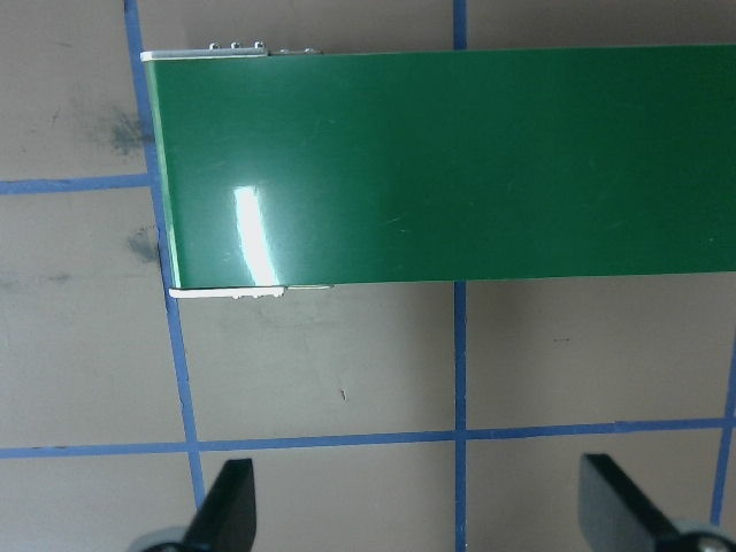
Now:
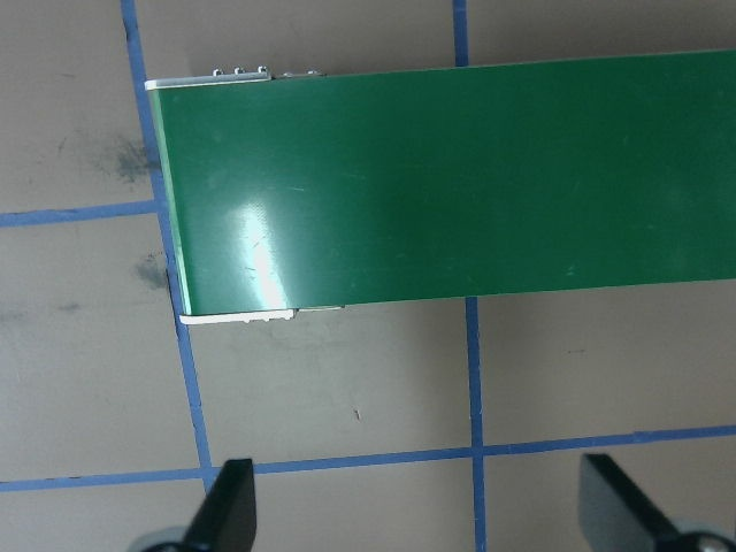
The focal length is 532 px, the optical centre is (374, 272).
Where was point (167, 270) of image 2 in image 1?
[158, 244]
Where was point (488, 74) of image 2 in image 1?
[484, 58]
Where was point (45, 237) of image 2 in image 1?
[37, 207]
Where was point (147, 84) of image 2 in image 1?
[143, 55]
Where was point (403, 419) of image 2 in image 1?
[388, 400]
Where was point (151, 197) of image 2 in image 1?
[144, 170]
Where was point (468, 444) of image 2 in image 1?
[451, 427]
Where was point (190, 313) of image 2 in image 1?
[179, 286]
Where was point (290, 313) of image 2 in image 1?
[279, 290]
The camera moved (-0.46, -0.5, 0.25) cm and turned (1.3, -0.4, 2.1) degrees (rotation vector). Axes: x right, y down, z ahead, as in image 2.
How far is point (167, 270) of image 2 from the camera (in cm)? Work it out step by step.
In image 1: (158, 244)
Lens distortion: small
With the camera's turn undone = (158, 244) rotated by (-1.3, 0.4, -2.1) degrees = (162, 264)
Disparity in y = 264 - 270 = -6 px, too small to triangulate
Depth by eye: about 43.3 cm
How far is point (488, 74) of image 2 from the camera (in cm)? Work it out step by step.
In image 1: (484, 58)
Lens distortion: small
With the camera's turn undone = (484, 58) rotated by (-1.3, 0.4, -2.1) degrees = (479, 68)
Disparity in x = 479 - 488 = -9 px, too small to triangulate
Depth by eye: about 33.9 cm
